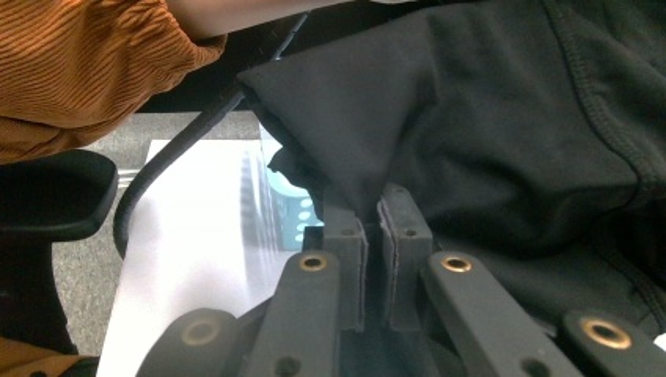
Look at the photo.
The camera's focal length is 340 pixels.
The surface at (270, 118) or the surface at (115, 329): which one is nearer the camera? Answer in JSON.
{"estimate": "surface at (270, 118)"}
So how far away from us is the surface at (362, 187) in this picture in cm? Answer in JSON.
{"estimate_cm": 10.0}
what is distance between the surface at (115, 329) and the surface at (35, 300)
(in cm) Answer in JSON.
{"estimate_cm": 17.2}
